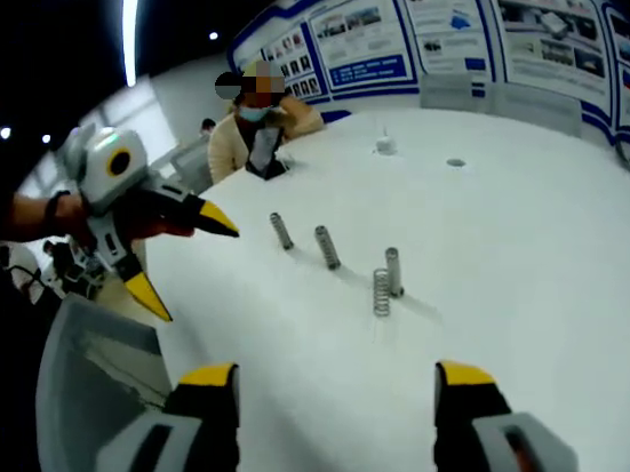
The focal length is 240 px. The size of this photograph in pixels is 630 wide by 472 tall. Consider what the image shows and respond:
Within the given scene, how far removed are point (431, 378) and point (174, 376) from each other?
28.4 cm

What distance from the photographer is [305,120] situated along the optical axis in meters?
0.910

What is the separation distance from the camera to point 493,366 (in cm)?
13.3

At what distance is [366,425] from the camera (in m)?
0.137

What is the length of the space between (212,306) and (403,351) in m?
0.249

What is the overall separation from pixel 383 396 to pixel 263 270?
0.227m

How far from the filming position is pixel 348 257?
0.961 feet

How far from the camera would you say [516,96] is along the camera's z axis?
54.9 cm

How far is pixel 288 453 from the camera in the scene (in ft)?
0.433

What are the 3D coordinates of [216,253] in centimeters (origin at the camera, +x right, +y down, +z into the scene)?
(-17.9, 2.9, 40.9)

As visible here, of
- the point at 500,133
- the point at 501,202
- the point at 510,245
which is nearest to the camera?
the point at 510,245

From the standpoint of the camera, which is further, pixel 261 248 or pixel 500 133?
pixel 500 133

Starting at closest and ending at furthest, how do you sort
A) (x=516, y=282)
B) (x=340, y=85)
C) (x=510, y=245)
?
(x=516, y=282) < (x=510, y=245) < (x=340, y=85)

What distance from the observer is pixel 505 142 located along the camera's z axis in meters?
0.449

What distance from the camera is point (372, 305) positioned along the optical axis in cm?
22.7

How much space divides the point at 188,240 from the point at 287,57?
330.7 cm

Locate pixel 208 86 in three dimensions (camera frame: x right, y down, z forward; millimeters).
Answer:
(-2120, -2922, 3678)

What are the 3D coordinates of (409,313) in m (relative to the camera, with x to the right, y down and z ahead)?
(0.089, 0.073, 0.205)

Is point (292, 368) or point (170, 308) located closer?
point (292, 368)

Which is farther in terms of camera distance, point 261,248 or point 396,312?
point 261,248

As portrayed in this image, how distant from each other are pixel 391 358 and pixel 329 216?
0.249 meters

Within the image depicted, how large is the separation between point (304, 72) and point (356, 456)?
3.450 meters

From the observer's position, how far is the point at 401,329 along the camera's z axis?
19.5 centimetres
